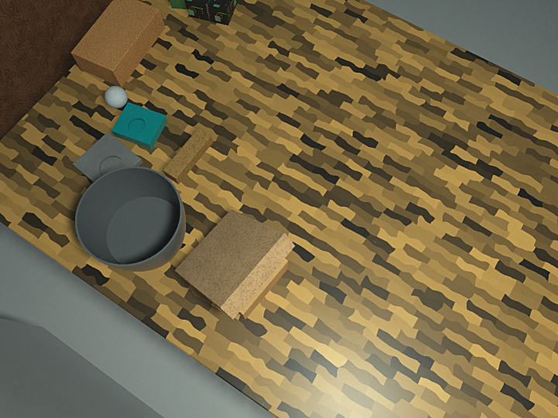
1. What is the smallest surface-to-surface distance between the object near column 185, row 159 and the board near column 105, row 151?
54 millimeters
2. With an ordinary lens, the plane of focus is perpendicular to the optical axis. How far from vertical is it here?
70 deg
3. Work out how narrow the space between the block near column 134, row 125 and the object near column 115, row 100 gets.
5 millimeters
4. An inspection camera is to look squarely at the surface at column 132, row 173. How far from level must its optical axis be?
3 deg
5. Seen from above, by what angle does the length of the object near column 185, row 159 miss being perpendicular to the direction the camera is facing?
56 deg
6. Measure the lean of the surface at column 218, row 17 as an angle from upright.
0 deg
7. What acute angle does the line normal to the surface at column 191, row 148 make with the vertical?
0 deg
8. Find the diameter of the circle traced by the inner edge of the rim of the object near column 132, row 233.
161 millimeters
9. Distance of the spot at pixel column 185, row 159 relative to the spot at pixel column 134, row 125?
132 millimeters
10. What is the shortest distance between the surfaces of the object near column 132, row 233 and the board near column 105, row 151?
31 millimeters
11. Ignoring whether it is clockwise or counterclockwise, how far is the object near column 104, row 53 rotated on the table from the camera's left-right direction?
64 deg
